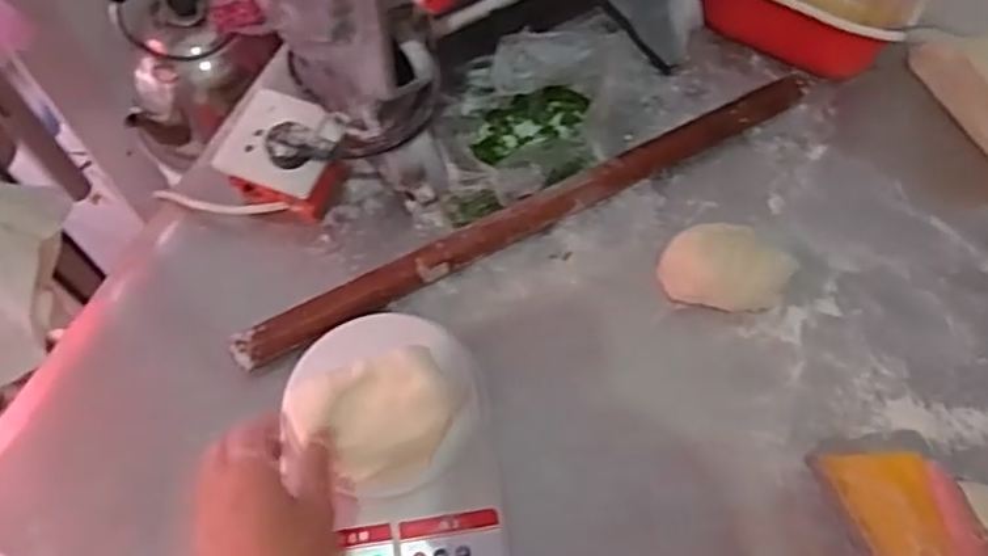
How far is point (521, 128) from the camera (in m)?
0.640
